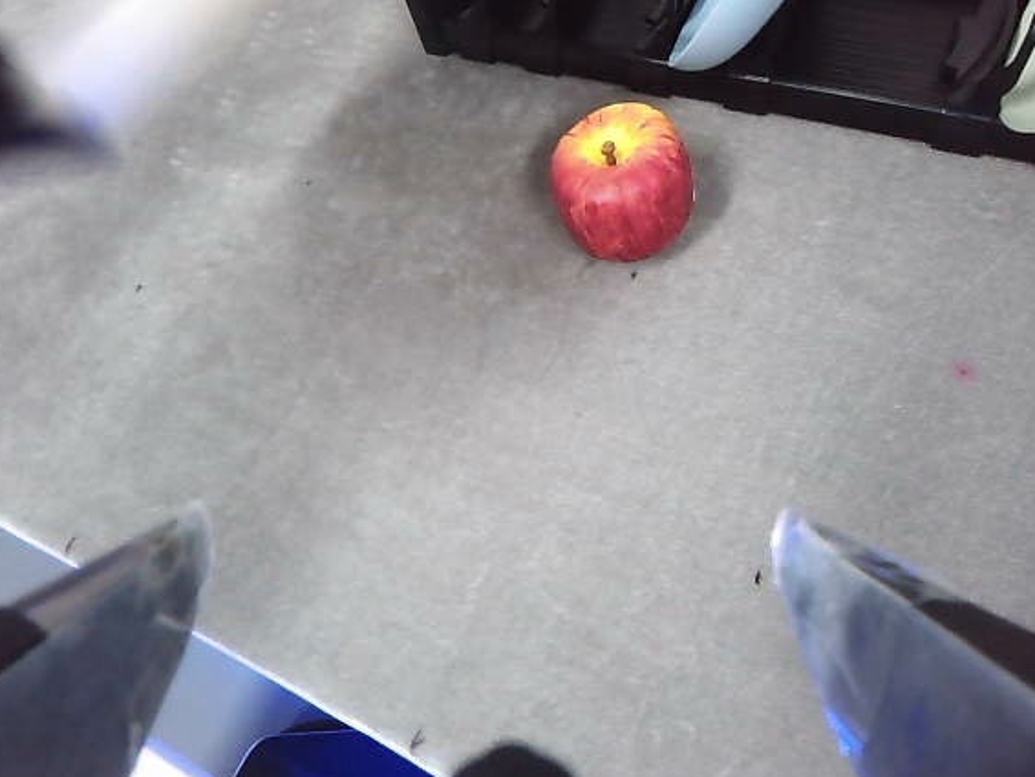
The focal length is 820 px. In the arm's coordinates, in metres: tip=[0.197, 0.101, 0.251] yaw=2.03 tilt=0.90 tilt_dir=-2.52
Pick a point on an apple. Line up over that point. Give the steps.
Apple: at (620, 167)
Spot straight below the gripper: (604, 721)
Offset right in the image ≈ 0.025 m
Offset up in the image ≈ 0.229 m
Image right, in the arm's axes = (cos(yaw), sin(yaw)) = (cos(2.03), sin(2.03)) = (-0.443, 0.896)
Image up, in the arm's axes = (-sin(yaw), cos(yaw)) = (-0.896, -0.443)
Move = offset right × image right + offset up × image up = 0.025 × (-0.443, 0.896) + 0.229 × (-0.896, -0.443) = (-0.216, -0.079) m
Target = tip + move = (0.197, 0.101) + (-0.216, -0.079) = (-0.019, 0.022) m
Distance to move = √((-0.216)² + (-0.079)²) = 0.230 m
Lined up before moving (within 0.02 m)? 0.230 ≥ 0.02, so no
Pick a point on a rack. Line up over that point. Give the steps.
Rack: at (853, 55)
Spot straight below the gripper: (604, 721)
Offset right in the image ≈ 0.154 m
Offset up in the image ≈ 0.332 m
Image right, in the arm's axes = (cos(yaw), sin(yaw)) = (cos(2.03), sin(2.03)) = (-0.443, 0.896)
Image up, in the arm's axes = (-sin(yaw), cos(yaw)) = (-0.896, -0.443)
Move = offset right × image right + offset up × image up = 0.154 × (-0.443, 0.896) + 0.332 × (-0.896, -0.443) = (-0.366, -0.009) m
Target = tip + move = (0.197, 0.101) + (-0.366, -0.009) = (-0.169, 0.092) m
Distance to move = √((-0.366)² + (-0.009)²) = 0.366 m
Lined up before moving (within 0.02 m)? 0.366 ≥ 0.02, so no
